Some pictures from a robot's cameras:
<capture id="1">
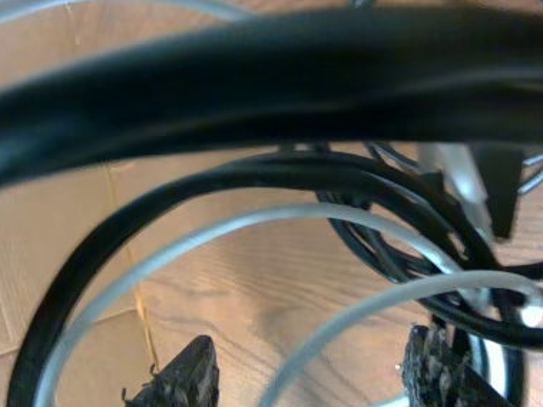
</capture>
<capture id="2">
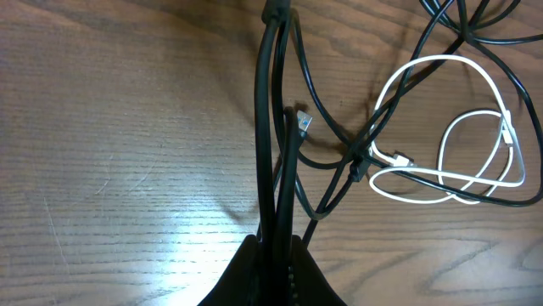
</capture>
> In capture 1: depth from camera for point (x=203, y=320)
60.8 centimeters
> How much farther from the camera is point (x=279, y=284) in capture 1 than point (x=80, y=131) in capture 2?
23.4 centimeters
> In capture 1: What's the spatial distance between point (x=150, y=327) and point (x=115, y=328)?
6.5 centimeters
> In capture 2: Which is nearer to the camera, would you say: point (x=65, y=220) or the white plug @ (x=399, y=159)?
Point (x=65, y=220)
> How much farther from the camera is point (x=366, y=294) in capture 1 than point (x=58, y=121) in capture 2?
13.9 centimeters
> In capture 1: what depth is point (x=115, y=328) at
87.4 centimeters
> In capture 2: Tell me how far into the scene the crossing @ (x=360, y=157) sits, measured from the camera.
23.4 centimeters
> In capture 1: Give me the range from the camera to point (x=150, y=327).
87.6 centimeters
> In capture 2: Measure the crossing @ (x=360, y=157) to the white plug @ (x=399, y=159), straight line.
4.4 centimeters
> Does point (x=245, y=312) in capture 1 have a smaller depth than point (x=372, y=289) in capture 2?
No
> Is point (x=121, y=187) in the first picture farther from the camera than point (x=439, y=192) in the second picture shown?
Yes
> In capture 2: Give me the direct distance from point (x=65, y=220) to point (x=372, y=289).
27.4 centimeters
